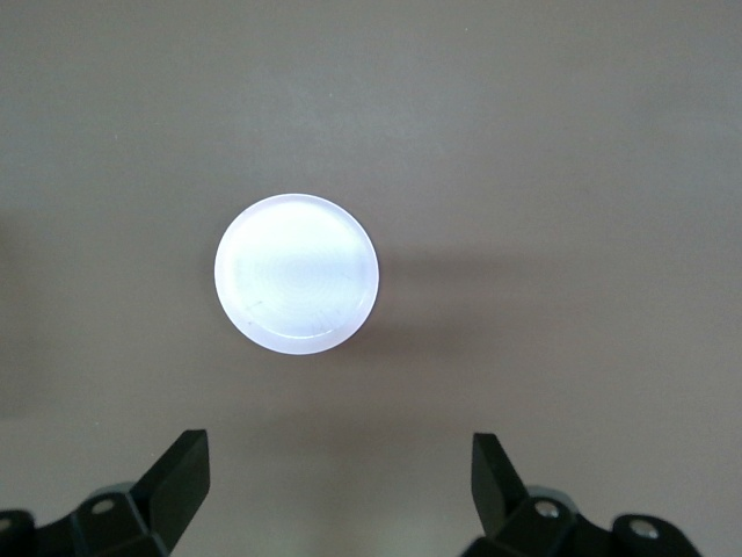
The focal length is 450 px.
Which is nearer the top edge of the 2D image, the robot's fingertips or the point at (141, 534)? the robot's fingertips
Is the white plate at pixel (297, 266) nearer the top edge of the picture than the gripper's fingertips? yep
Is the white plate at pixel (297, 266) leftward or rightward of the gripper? left
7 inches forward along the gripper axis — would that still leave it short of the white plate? yep
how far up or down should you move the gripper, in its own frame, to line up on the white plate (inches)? 1.4 up
